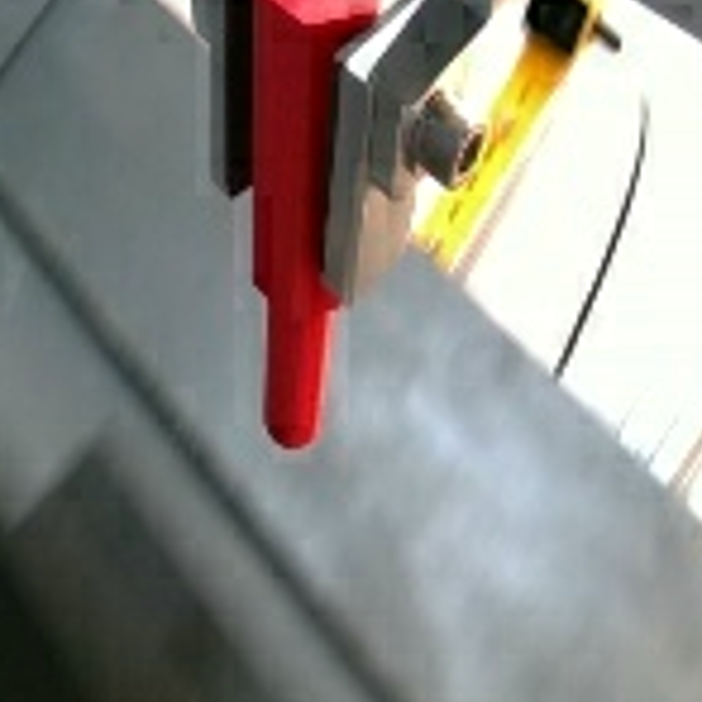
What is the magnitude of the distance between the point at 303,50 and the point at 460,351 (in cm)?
35.5

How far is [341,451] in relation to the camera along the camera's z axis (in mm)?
408

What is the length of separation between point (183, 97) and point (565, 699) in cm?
37.4

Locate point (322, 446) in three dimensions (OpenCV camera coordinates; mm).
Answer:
(-16, 39, 408)

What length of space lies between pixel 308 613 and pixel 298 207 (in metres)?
0.257

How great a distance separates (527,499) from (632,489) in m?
0.063

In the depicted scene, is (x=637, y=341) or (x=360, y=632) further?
(x=637, y=341)

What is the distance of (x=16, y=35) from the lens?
0.512 meters

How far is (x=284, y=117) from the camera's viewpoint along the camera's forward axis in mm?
125

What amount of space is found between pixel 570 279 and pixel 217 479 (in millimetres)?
297

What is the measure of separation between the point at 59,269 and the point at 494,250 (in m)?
0.309

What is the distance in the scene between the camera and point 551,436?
44.4 cm

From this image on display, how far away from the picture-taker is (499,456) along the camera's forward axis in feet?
1.407

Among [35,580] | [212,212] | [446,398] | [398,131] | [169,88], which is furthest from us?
[169,88]

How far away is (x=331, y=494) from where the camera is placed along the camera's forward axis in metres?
0.395

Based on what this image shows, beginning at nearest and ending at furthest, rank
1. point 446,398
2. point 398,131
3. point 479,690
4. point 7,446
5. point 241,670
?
point 398,131, point 241,670, point 7,446, point 479,690, point 446,398

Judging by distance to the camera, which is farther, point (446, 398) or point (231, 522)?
point (446, 398)

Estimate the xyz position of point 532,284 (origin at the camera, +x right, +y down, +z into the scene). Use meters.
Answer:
(0.129, -0.036, 0.561)

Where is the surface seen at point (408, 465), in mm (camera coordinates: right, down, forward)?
(30, 47, 413)

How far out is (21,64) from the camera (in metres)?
0.507

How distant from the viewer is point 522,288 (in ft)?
1.840

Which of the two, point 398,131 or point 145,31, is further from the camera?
point 145,31

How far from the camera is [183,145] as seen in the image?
0.499 metres
